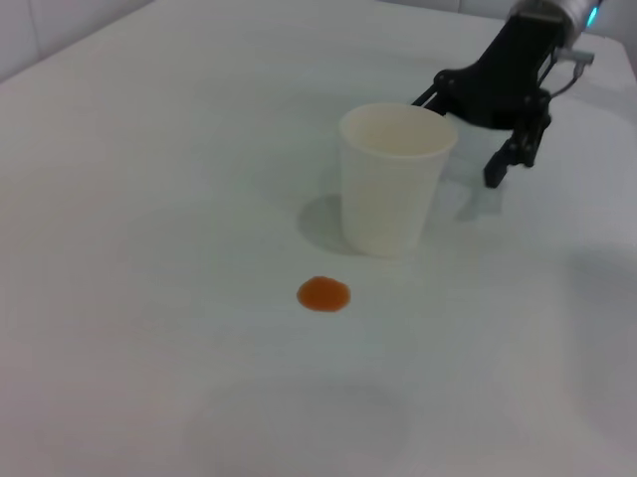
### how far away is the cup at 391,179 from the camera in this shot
Estimated at 36.0 centimeters.

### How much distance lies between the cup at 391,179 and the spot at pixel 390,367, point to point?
Roughly 11.1 centimeters.

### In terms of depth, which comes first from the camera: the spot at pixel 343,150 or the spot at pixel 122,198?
The closer one is the spot at pixel 343,150.

